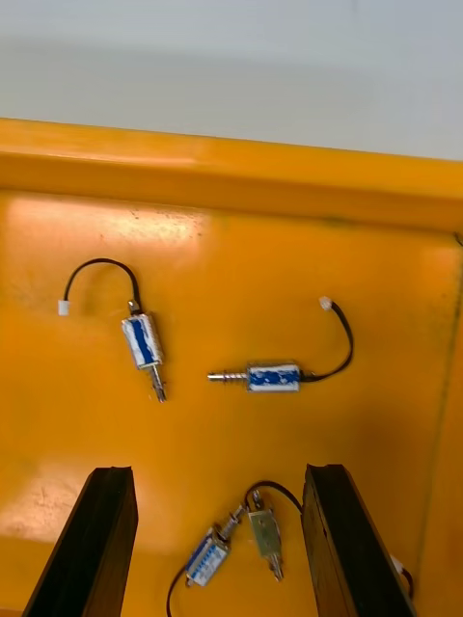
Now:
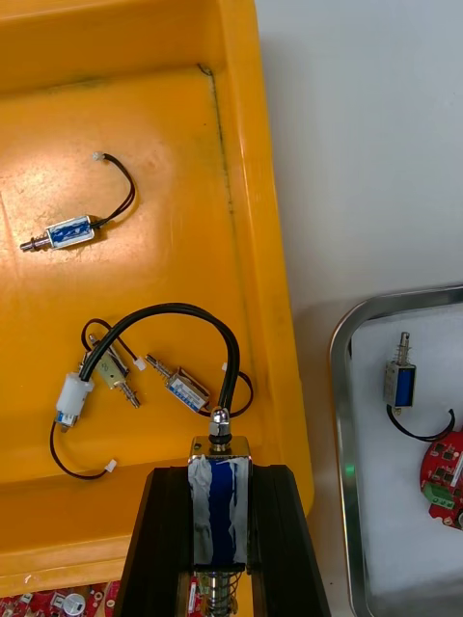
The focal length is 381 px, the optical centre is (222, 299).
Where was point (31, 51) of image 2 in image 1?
[322, 202]
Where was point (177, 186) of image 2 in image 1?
[395, 353]
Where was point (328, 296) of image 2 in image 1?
out of view
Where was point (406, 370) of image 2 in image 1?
out of view
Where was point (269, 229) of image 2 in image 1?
out of view
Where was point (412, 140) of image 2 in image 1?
out of view
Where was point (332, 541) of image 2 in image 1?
out of view
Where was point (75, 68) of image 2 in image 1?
[339, 214]
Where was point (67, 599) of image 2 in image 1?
out of view
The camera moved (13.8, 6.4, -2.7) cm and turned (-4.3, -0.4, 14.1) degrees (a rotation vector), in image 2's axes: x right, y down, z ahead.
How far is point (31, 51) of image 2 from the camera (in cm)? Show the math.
Same point in image 1: (322, 202)
Lens distortion: small
Without the rotation = (322, 202) rotated by (4.3, 0.4, -14.1) degrees = (296, 148)
Disparity in x = 296 - 31 = 265 px
Pixels from centre = 296 - 222 = 74 px
Depth = (focal length * move right - pixels from centre * move ahead) / disparity = (381 * 13.8 - 74 * (-2.7)) / 265 = (5257.8 - (-199.8)) / 265 = 5457.6 / 265 = 20.6 cm
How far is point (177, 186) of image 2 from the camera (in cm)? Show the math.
Same point in image 1: (395, 353)
Lens distortion: small
Without the rotation = (395, 353) rotated by (4.3, 0.4, -14.1) degrees = (402, 281)
Disparity in x = 402 - 177 = 225 px
Pixels from centre = 402 - 222 = 180 px
Depth = (focal length * move right - pixels from centre * move ahead) / disparity = (381 * 13.8 - 180 * (-2.7)) / 225 = (5257.8 - (-486)) / 225 = 5743.8 / 225 = 25.5 cm
